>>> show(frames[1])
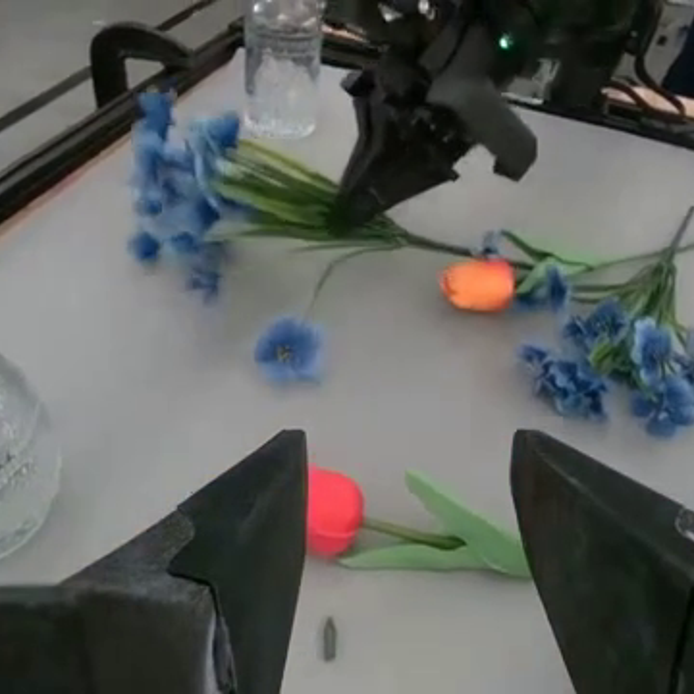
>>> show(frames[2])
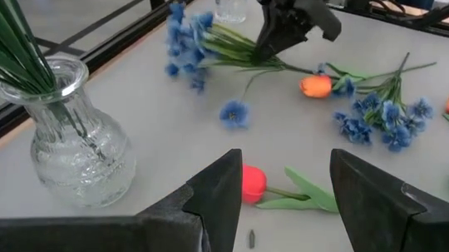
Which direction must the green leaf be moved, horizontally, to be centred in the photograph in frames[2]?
left
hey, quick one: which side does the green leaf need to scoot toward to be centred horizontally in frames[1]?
left
